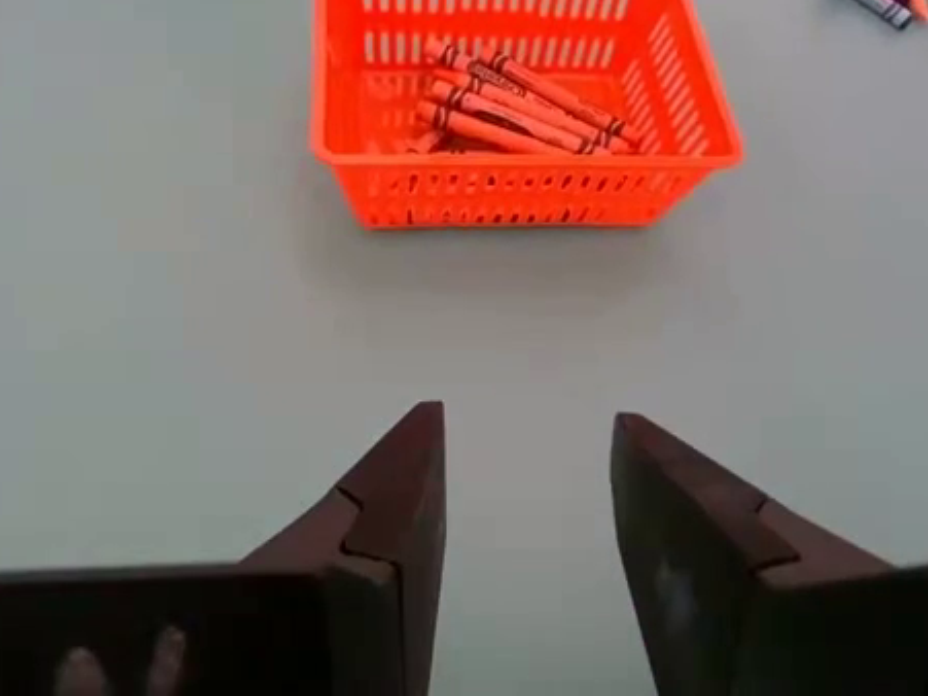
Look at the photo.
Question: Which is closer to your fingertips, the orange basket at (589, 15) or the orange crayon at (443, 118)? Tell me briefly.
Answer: closer: the orange crayon

